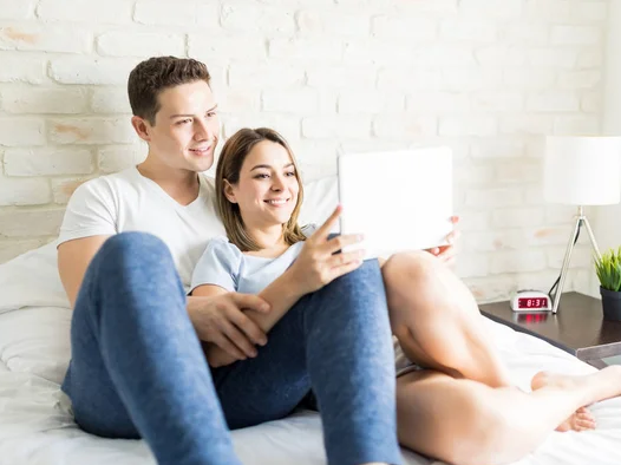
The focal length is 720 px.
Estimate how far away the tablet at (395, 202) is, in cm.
120.5
